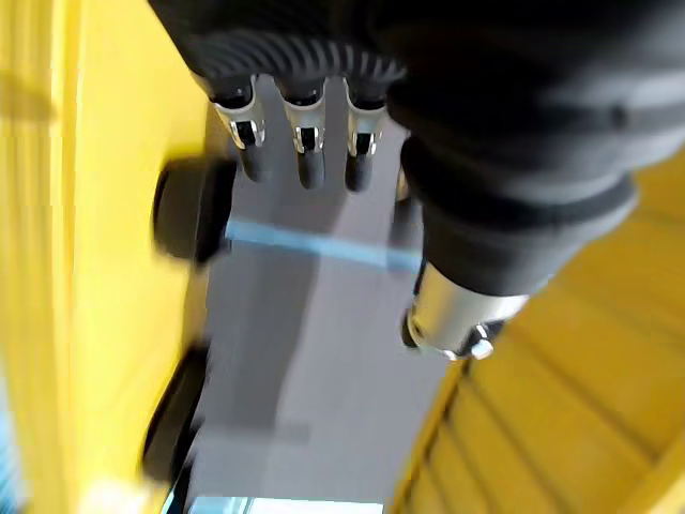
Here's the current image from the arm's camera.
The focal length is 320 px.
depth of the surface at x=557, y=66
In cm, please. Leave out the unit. 5.0
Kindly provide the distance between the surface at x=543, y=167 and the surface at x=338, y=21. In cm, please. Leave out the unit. 5.0
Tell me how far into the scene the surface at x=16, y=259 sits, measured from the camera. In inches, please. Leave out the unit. 7.3
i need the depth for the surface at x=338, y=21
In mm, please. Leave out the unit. 67
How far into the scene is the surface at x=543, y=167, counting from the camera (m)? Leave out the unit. 0.060
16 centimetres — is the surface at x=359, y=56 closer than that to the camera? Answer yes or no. Yes
